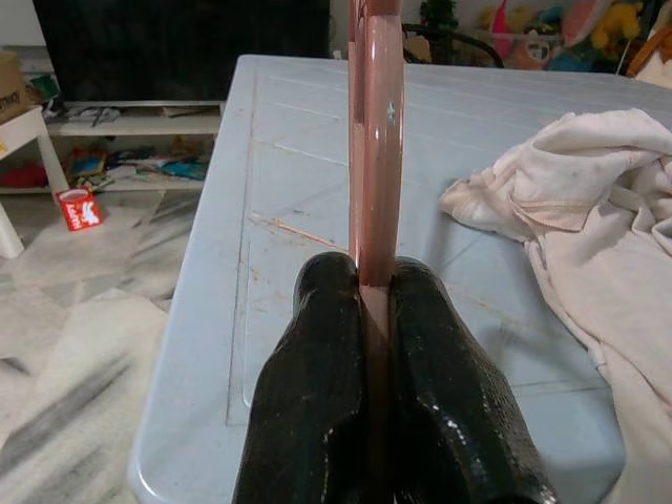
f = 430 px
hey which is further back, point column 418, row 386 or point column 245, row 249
Point column 245, row 249 lies farther out.
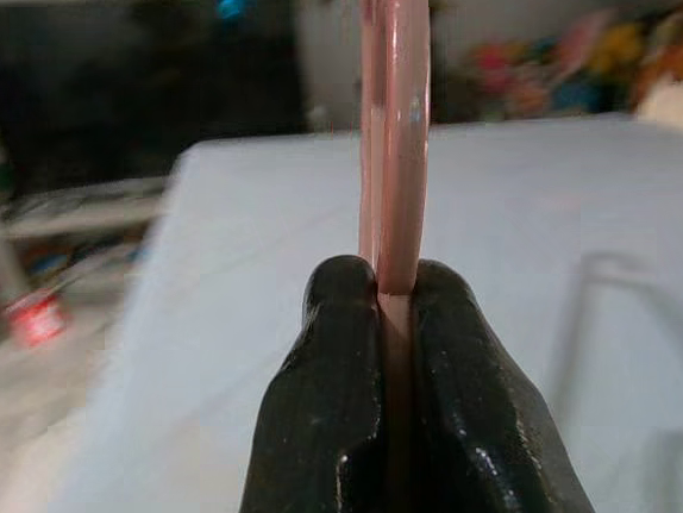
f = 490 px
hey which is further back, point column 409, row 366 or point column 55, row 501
Point column 55, row 501 lies farther out.
